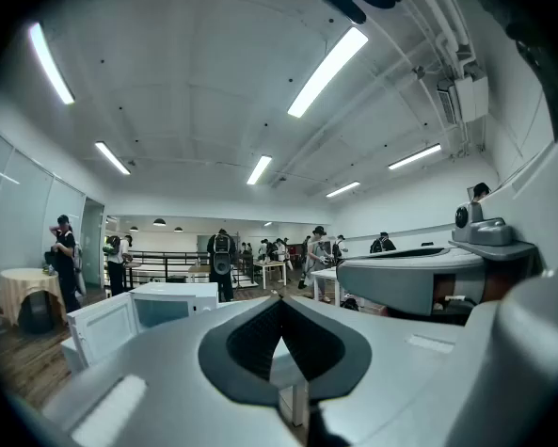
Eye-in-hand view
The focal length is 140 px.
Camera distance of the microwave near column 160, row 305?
~0.62 m

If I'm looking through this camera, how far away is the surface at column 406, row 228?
~3.55 m

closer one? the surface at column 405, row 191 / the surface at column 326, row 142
The surface at column 326, row 142

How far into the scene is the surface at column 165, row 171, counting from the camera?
~3.54 m

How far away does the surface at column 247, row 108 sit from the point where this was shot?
~2.18 m

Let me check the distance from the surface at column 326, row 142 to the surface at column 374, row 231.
~3.62 m

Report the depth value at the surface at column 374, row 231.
~4.49 m

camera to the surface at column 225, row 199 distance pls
~4.28 m

